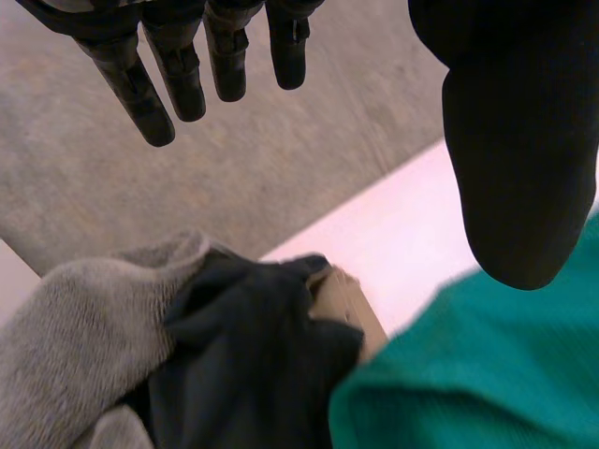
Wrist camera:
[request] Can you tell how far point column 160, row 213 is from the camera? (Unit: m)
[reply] roughly 0.59 meters
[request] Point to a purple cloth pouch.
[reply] not in frame
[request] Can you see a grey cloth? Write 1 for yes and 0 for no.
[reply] 1
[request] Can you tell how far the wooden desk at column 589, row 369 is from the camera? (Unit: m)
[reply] wooden desk not visible
